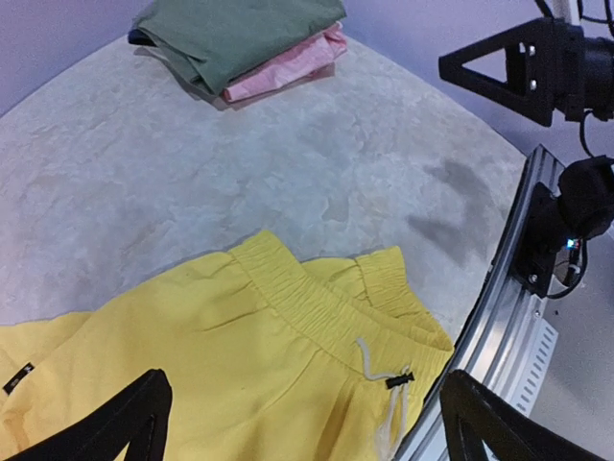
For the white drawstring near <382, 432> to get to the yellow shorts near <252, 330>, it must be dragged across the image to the left.
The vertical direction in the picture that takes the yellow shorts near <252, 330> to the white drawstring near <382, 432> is down.
